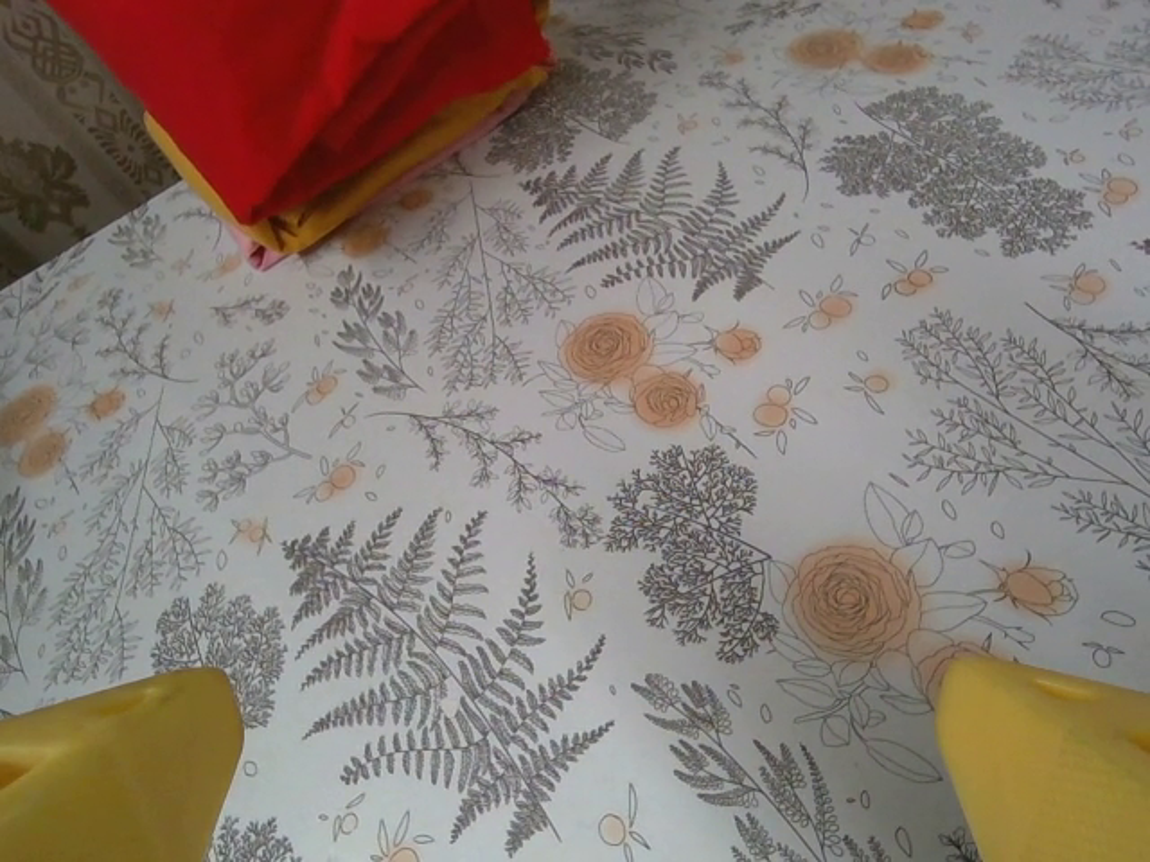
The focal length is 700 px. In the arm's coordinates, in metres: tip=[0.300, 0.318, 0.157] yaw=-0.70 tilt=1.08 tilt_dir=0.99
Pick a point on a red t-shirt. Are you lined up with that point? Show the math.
Red t-shirt: at (308, 72)
Going straight down, the gripper lands at: (692, 828)
Offset right in the image ≈ -0.123 m
Offset up in the image ≈ 0.274 m
Image right, in the arm's axes = (cos(yaw), sin(yaw)) = (cos(-0.70), sin(-0.70)) = (0.765, -0.644)
Image up, in the arm's axes = (-sin(yaw), cos(yaw)) = (0.644, 0.765)
Move = offset right * image right + offset up * image up = -0.123 * (0.765, -0.644) + 0.274 * (0.644, 0.765) = (0.082, 0.289) m
Goal = tip + move = (0.300, 0.318) + (0.082, 0.289) = (0.382, 0.607) m
Distance to move = sqrt(0.082^2 + 0.289^2) = 0.300 m
Lined up (within 0.02 m)? 0.300 >= 0.02, so no
